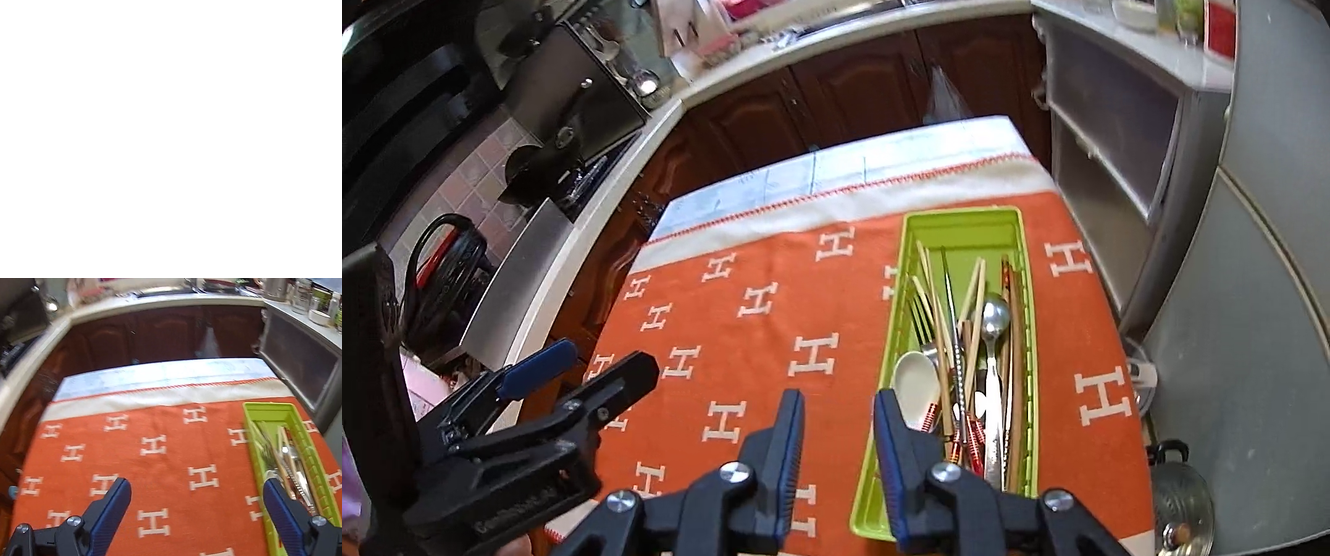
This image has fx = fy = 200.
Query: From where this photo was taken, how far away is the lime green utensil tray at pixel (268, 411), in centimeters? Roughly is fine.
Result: 39
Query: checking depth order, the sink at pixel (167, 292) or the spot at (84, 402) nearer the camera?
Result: spot at (84, 402)
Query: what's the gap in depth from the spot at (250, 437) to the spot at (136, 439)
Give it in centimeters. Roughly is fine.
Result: 5
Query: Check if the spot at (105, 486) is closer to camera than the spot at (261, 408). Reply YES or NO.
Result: YES
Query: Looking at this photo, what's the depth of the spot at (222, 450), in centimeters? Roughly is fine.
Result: 37
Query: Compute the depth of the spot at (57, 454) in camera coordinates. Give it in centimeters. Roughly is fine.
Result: 39
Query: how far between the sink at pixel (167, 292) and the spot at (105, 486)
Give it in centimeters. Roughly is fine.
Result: 122
